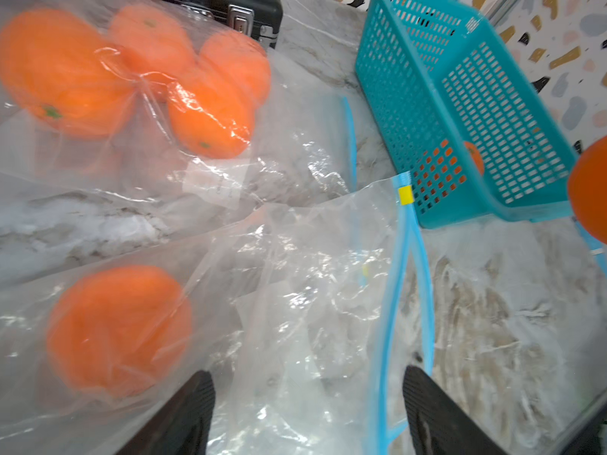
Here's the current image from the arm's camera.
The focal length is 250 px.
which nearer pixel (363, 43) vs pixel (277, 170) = pixel (277, 170)
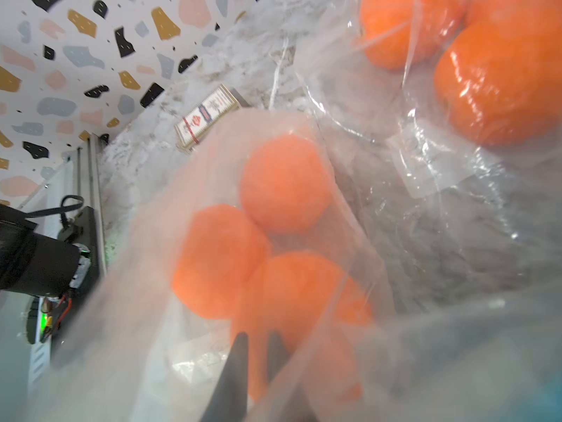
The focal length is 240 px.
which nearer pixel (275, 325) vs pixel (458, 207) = pixel (275, 325)
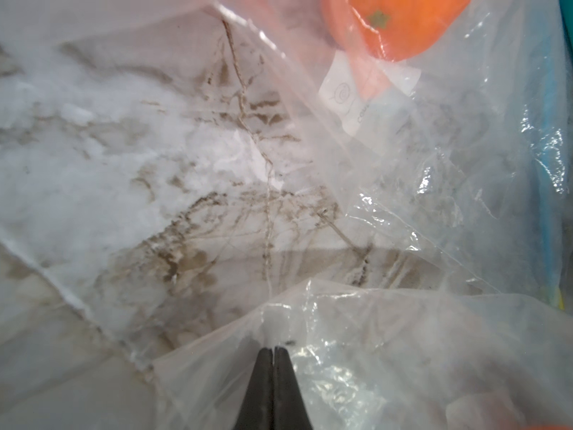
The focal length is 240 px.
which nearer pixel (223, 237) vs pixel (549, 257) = pixel (223, 237)
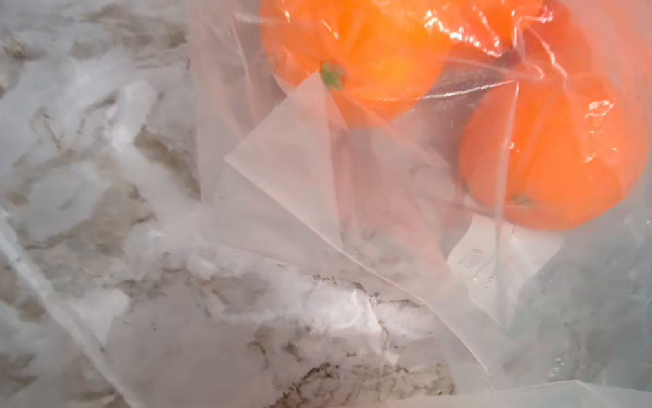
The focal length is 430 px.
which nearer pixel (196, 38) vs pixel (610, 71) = pixel (610, 71)
